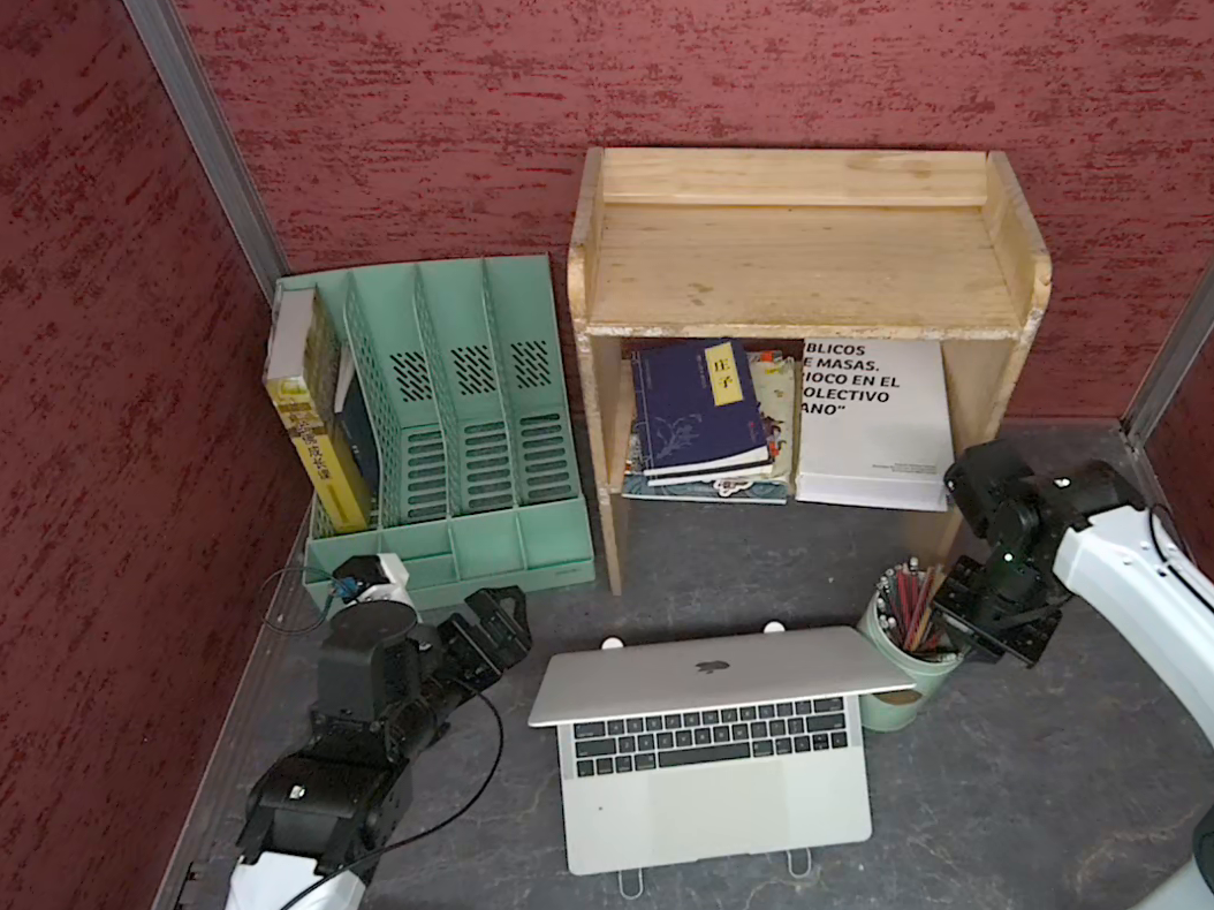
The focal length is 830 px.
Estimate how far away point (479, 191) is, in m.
0.98
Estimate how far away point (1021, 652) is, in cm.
71.8
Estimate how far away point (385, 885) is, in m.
0.83
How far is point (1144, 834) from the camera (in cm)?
86.5
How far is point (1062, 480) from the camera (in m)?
0.60
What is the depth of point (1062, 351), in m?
1.18
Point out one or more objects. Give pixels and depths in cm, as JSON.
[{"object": "yellow book", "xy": [302, 368], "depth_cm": 91.2}, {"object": "dark blue book", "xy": [697, 407], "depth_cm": 90.8}]
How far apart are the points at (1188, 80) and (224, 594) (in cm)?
122.8
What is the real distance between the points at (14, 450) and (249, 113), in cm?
45.7
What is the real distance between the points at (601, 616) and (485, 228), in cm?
49.8
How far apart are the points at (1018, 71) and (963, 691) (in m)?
0.68
